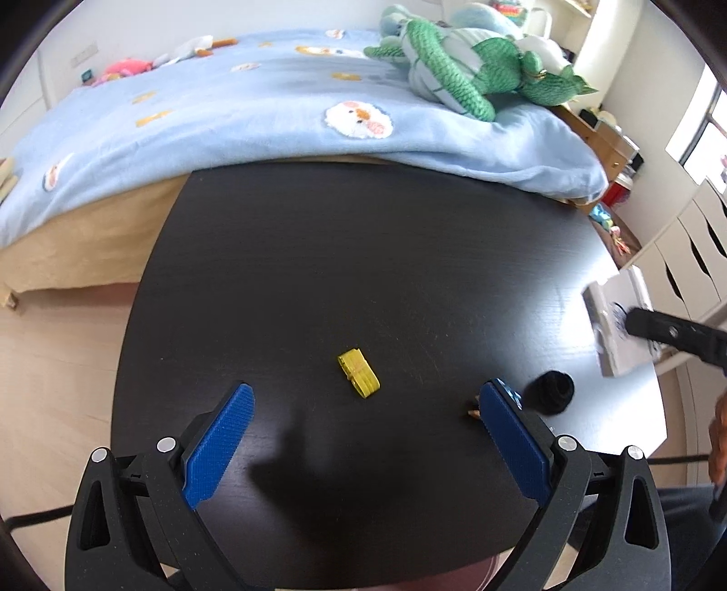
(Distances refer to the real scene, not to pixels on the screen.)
The distance separating the spot at x=452, y=230 and the spot at x=301, y=384 is roughly 7.9 inches.
The scene depth at the spot at x=314, y=420 is 6.4 inches.
From the lens, the spot at x=309, y=370 is about 7.0 inches away.
Seen from the camera, the spot at x=382, y=399 lies at a depth of 6.9 inches.
